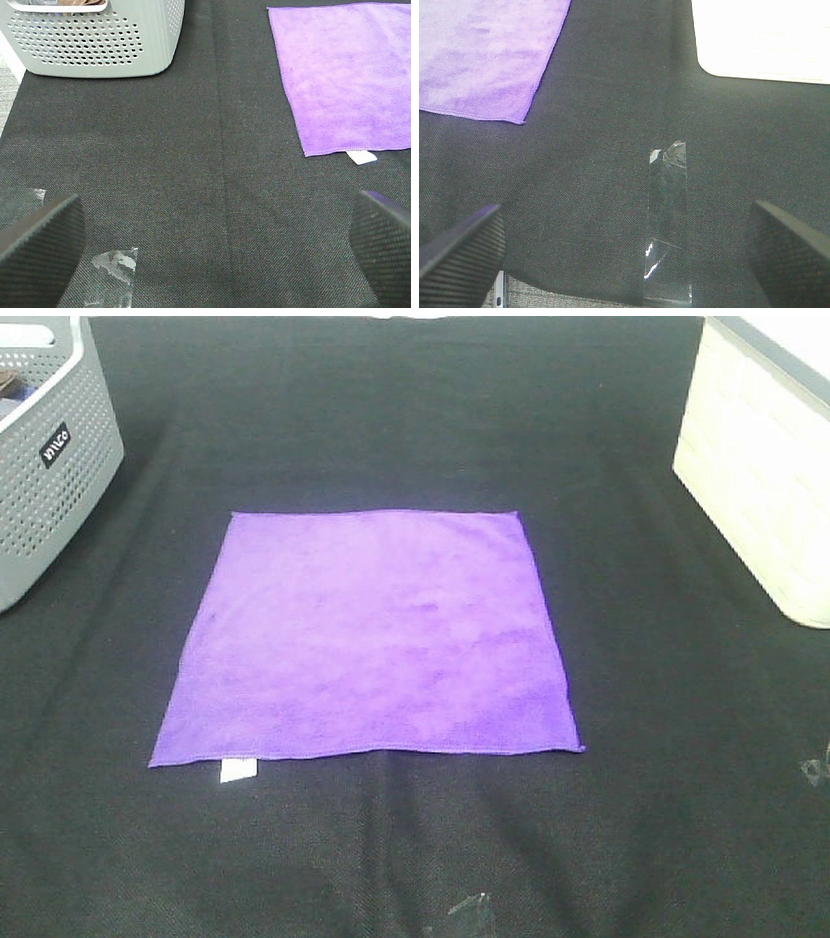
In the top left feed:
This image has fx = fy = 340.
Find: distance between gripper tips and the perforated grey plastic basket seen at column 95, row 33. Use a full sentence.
The gap between the jaw tips and the perforated grey plastic basket seen at column 95, row 33 is about 404 mm.
